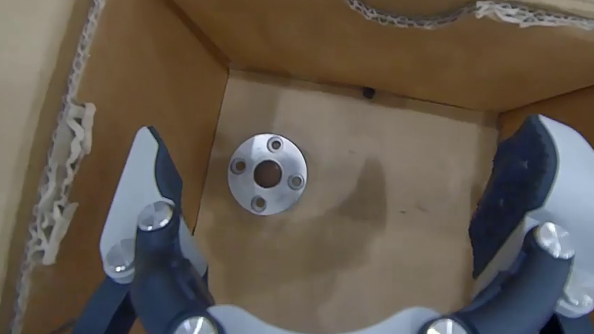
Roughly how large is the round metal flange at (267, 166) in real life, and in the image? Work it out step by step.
Physical size ≈ 5.8 cm
Edge pixels: (267, 133), (267, 214)
Size in pixels = 214 − 133 = 81 px
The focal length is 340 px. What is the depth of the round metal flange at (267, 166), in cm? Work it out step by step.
Depth = focal length × physical size ÷ size in pixels = 340 × 5.8 ÷ 81 = 24.3 cm
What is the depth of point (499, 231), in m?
0.086
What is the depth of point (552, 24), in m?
0.118
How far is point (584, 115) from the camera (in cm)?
19.0
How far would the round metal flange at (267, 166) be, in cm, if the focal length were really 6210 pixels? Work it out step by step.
Depth = focal length × physical size ÷ size in pixels = 6210 × 5.8 ÷ 81 = 444.7 cm
